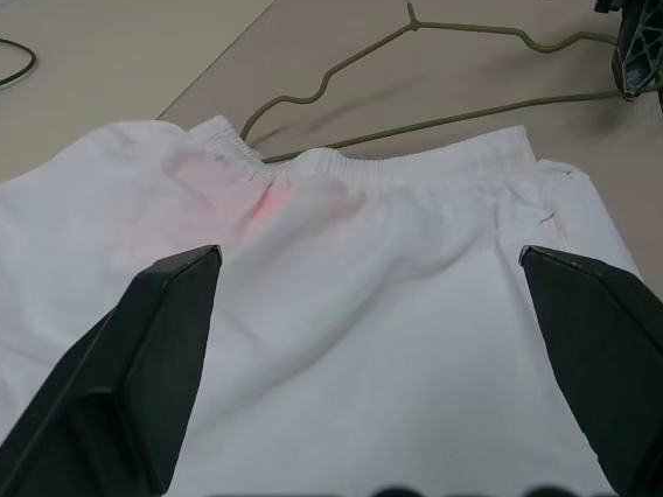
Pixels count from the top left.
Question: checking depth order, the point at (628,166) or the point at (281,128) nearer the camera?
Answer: The point at (628,166)

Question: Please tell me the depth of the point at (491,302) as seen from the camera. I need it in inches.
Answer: 8.8 in

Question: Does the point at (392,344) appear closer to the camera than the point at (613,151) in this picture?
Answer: Yes

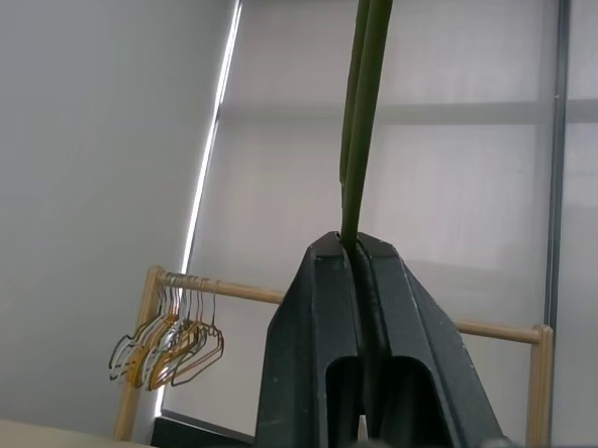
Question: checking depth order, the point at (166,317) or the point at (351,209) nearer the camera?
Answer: The point at (351,209)

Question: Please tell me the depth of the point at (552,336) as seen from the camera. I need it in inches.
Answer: 28.9 in

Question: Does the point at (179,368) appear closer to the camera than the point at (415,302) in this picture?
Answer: No

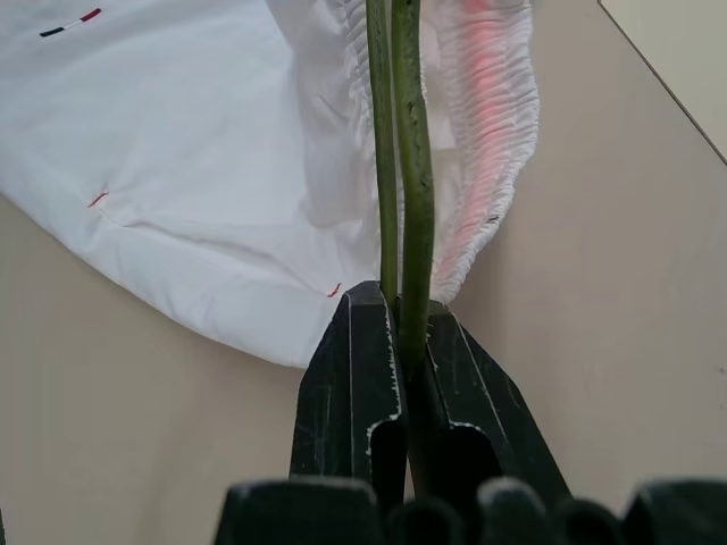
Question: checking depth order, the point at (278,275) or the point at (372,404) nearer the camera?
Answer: The point at (372,404)

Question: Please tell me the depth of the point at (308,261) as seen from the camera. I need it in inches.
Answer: 7.5 in

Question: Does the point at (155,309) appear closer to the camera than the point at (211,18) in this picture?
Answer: Yes

